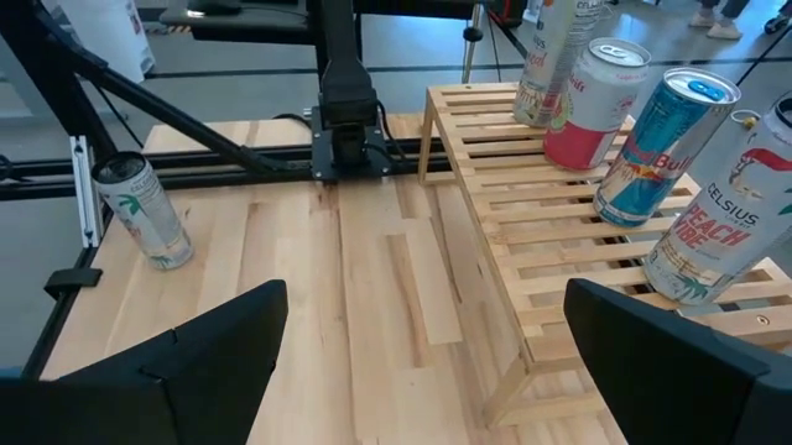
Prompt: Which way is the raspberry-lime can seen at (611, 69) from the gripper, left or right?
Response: right

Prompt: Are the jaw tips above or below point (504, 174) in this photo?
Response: below

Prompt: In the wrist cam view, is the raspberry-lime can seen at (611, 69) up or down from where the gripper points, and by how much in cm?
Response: up by 6.1 centimetres

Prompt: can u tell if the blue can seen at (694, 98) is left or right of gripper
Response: right

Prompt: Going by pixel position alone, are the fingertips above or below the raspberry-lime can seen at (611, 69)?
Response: below

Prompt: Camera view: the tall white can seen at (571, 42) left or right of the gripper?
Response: right

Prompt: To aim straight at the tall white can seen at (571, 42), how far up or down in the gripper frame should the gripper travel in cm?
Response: up by 8.8 centimetres

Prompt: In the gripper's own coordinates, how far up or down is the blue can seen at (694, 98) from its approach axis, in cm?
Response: up by 4.1 centimetres

